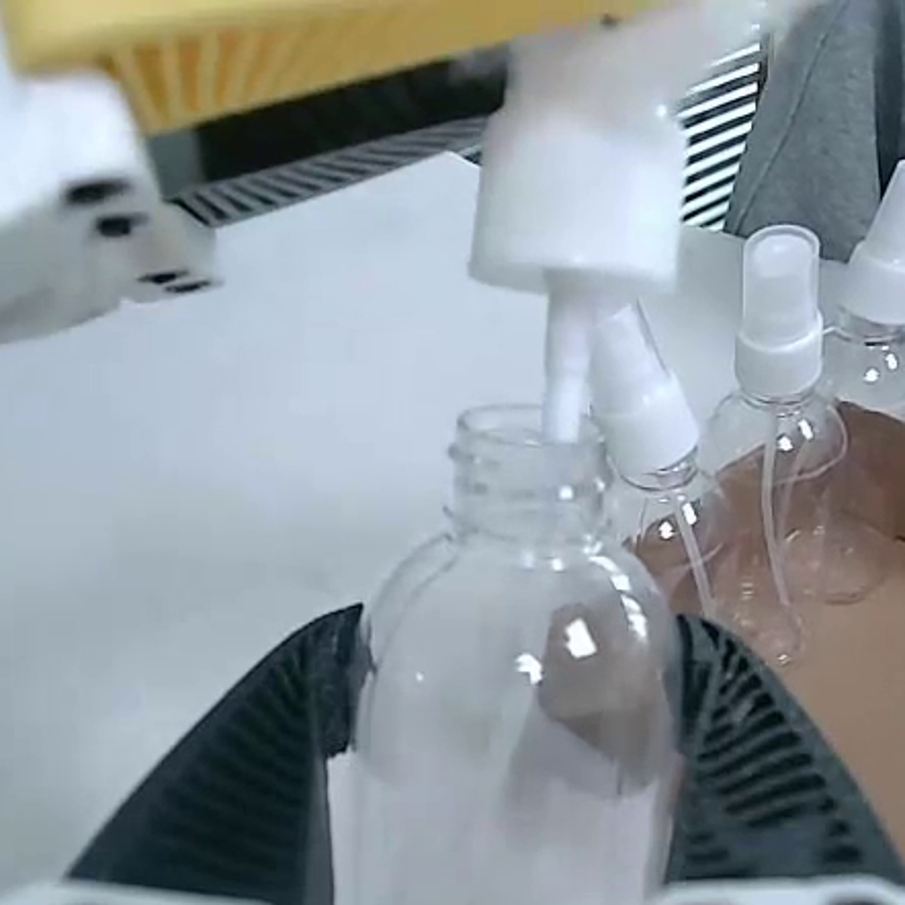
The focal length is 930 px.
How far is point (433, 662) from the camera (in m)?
0.11
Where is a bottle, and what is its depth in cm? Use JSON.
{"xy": [516, 725], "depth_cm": 11.1}
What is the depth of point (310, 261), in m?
0.63
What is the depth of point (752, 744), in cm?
9.9
